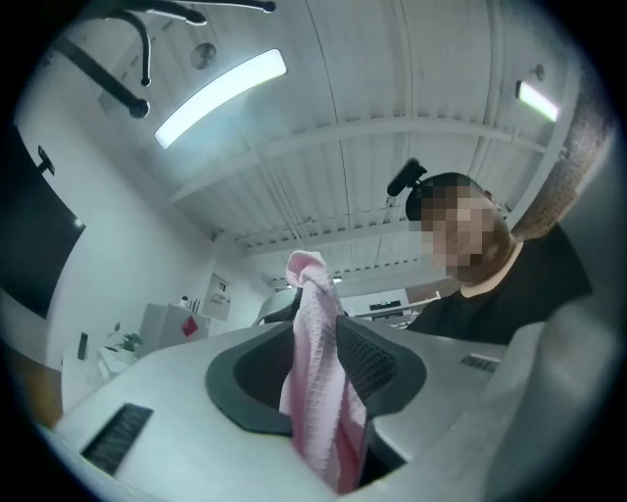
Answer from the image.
### What's the camera depth reading for the point at (339, 146) in cm? Round it. Format: JSON
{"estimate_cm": 132}

### What's the camera depth reading for the point at (253, 220) in cm? Round it. Format: JSON
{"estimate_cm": 211}

### What's the camera depth reading for the point at (269, 282) in cm? Round it. Format: JSON
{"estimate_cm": 373}

### What's the camera depth reading for the point at (222, 221) in cm? Round it. Format: JSON
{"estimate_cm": 206}

### What's the camera depth reading for the point at (363, 154) in cm? Round it. Format: JSON
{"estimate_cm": 138}

### What's the camera depth reading for the point at (257, 232) in cm? Round it. Format: JSON
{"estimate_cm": 235}

### Between the point at (363, 154) and the point at (339, 146), how far is it in cm? Round it. Format: JSON
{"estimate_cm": 28}

### Can you tell if the point at (262, 135) is more than 70 cm away from the camera? Format: JSON
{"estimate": true}

